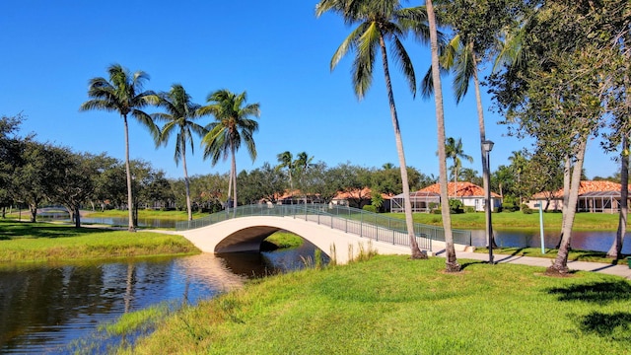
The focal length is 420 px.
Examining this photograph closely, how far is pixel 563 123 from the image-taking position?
19.8ft

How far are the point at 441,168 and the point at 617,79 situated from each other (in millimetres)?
7479

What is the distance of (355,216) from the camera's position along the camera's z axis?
67.8 feet

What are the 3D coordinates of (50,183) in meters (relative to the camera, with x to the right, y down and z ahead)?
(-21.90, 0.53, 34.66)

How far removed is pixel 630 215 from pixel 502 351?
189 feet

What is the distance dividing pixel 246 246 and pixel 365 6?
78.8 ft

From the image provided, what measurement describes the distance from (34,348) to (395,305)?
31.1 feet

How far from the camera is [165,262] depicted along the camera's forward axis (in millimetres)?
26609

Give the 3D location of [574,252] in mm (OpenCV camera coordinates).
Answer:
(10339, 3013, 16734)

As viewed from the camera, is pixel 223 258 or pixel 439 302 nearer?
pixel 439 302

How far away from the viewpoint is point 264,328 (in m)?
8.72

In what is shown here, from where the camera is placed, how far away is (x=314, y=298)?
10867mm

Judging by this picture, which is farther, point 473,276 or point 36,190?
point 36,190

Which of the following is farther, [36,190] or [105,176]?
[105,176]

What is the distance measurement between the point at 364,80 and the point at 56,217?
75638 mm

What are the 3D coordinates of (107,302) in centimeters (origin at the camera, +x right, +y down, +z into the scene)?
(-814, 489, 1642)

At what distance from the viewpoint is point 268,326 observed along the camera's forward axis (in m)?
8.83

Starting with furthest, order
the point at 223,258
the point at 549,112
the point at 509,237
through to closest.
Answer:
the point at 509,237 > the point at 223,258 > the point at 549,112

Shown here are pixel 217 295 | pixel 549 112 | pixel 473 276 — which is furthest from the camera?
pixel 217 295

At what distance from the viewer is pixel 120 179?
40188 millimetres

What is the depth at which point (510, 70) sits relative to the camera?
1211cm

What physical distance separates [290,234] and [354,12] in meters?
29.6

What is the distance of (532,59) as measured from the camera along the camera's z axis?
34.3 feet
